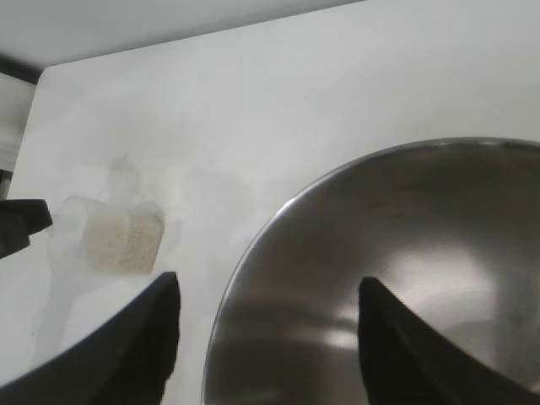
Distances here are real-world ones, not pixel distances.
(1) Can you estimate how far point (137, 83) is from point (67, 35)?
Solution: 0.150 m.
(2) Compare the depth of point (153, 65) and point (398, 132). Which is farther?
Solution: Point (153, 65).
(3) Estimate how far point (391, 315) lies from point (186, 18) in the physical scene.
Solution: 0.414 m.
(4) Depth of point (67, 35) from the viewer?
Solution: 0.554 m.
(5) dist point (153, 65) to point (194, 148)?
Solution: 0.140 m.
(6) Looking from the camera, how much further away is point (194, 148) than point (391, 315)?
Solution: 0.296 m.
